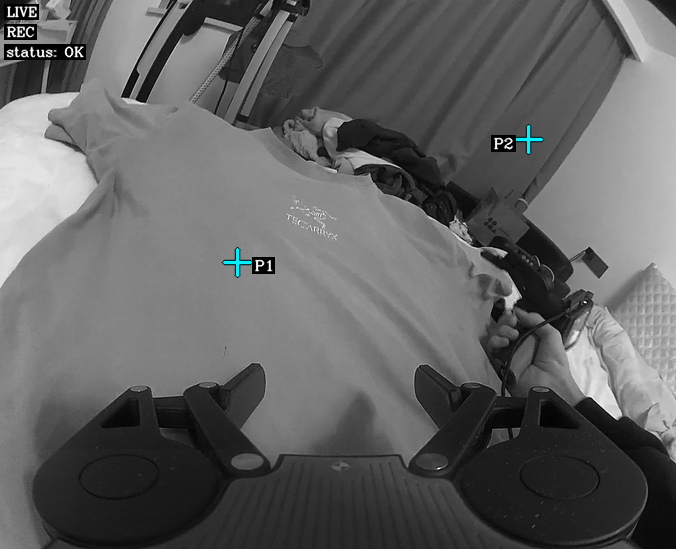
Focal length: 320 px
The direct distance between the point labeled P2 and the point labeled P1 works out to 6.2ft.
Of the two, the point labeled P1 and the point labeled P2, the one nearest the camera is the point labeled P1.
